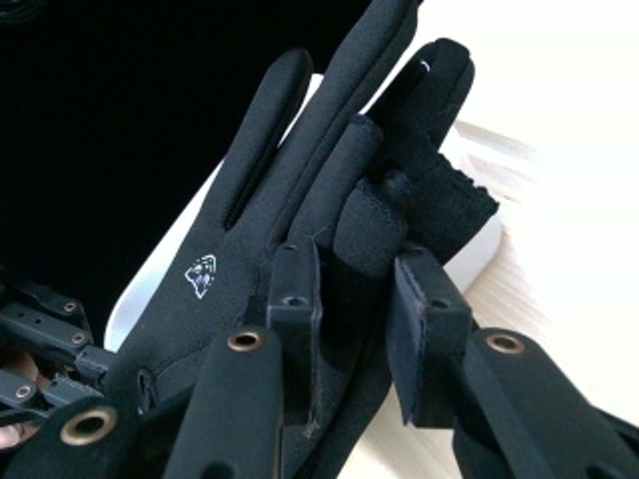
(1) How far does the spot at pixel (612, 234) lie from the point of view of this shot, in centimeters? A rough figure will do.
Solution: It's 25 cm away.
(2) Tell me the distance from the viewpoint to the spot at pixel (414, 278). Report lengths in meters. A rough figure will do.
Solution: 0.08 m or so.
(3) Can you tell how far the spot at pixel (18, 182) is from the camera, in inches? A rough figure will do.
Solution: The depth is 31 in.
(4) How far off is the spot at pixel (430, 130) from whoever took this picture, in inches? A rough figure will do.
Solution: 4 in from the camera.
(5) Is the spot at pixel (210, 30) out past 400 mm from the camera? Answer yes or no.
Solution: yes
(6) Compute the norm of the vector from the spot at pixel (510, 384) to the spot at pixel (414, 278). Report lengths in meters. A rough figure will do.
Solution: Straight line: 0.03 m.
